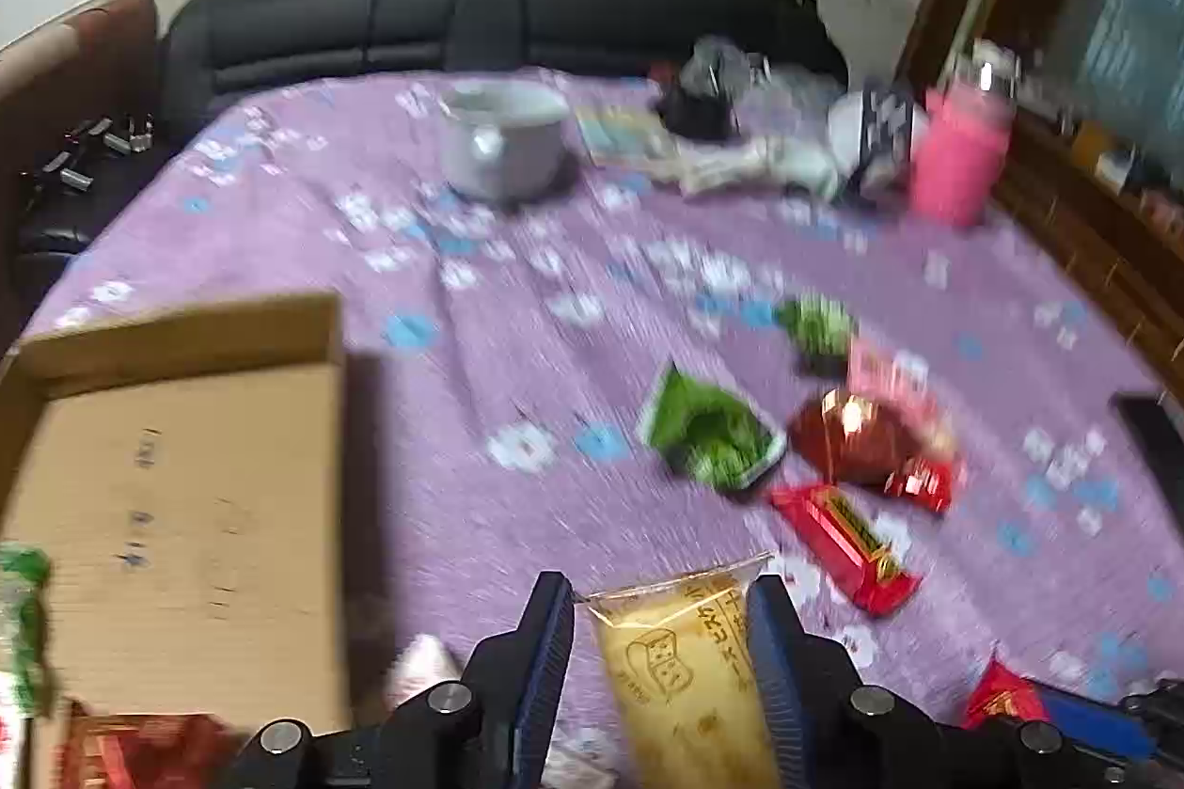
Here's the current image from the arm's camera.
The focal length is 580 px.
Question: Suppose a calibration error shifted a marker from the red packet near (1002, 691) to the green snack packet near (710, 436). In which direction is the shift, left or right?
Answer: left

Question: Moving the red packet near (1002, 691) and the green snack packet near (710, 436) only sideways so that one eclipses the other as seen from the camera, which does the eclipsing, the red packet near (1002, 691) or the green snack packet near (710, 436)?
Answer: the red packet

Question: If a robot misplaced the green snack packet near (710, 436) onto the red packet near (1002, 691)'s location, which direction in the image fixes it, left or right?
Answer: left

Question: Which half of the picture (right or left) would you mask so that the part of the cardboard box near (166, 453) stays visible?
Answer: right

